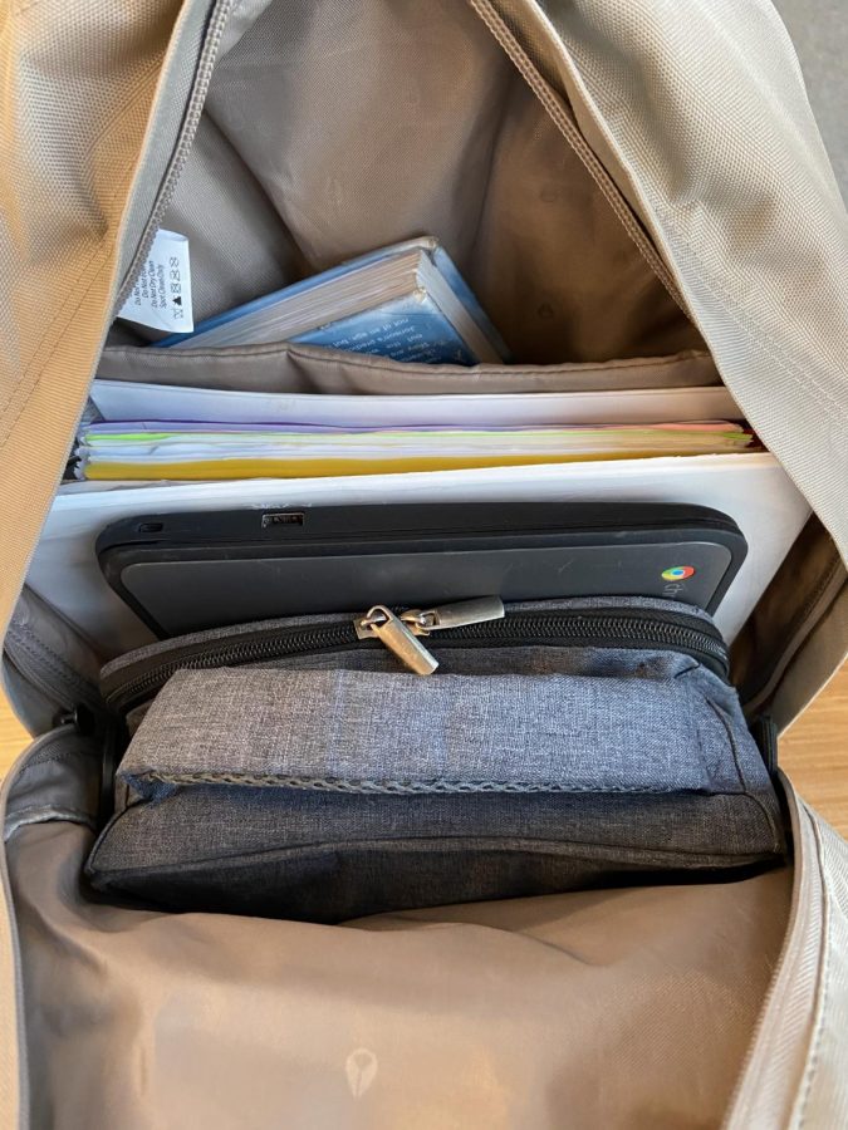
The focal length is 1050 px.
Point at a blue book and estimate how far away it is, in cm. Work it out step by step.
Pixel: (367, 313)
Opposite edges: (156, 343), (480, 308)
Apparent span = √((480 − 156)² + (343 − 308)²) = 326 px
Physical span ≈ 14.4 cm
Distance = focal length × physical span ÷ apparent span = 1050 × 14.4 ÷ 326 = 46.4 cm
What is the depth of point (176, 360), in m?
0.443
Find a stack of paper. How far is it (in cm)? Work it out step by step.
Pixel: (375, 446)
Opposite edges: (78, 451), (751, 441)
Apparent span = √((751 − 78)² + (451 − 441)²) = 673 px
Physical span ≈ 27.8 cm
Distance = focal length × physical span ÷ apparent span = 1050 × 27.8 ÷ 673 = 43.4 cm
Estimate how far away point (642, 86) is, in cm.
35.4
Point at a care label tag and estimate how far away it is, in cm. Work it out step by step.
Pixel: (162, 286)
Opposite edges: (156, 328), (171, 231)
Apparent span = √((171 − 156)² + (328 − 231)²) = 98 px
Physical span ≈ 4.1 cm
Distance = focal length × physical span ÷ apparent span = 1050 × 4.1 ÷ 98 = 43.9 cm
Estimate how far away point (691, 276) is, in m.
0.377
